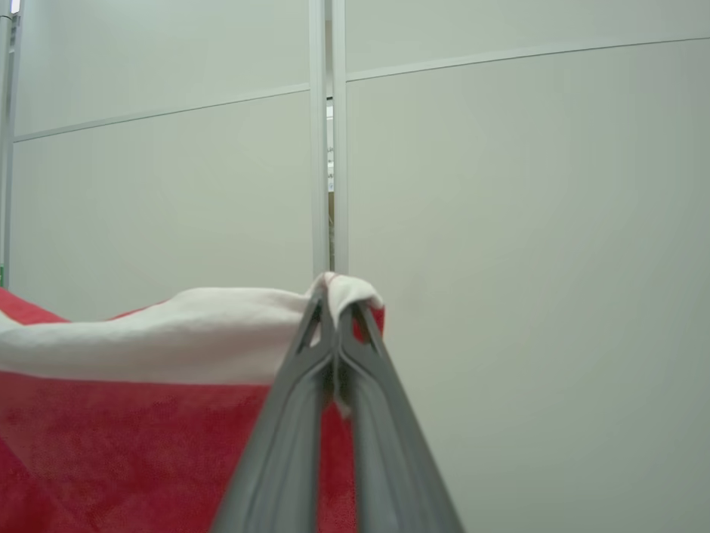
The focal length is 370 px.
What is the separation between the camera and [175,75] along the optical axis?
889 mm

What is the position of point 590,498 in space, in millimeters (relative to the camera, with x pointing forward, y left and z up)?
(716, -437, -431)

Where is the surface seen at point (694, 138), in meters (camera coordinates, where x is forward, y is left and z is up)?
(0.732, -0.636, 0.240)

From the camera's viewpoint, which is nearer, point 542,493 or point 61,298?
point 542,493

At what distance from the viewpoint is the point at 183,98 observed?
884mm

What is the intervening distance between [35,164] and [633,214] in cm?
143.7

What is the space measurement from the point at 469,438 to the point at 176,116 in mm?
993

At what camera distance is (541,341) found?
0.75 metres

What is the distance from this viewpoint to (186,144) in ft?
2.92

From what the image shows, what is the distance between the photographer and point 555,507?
726 mm

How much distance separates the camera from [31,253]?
3.144 feet

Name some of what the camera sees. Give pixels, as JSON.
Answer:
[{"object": "garment", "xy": [66, 435]}]

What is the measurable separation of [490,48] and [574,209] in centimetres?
38.8

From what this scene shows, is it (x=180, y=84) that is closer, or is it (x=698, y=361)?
(x=698, y=361)

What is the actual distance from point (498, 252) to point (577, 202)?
0.17 meters

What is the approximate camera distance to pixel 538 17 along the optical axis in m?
0.81

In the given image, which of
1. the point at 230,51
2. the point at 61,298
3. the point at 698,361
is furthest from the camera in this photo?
the point at 61,298

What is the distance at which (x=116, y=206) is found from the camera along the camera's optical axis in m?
0.92
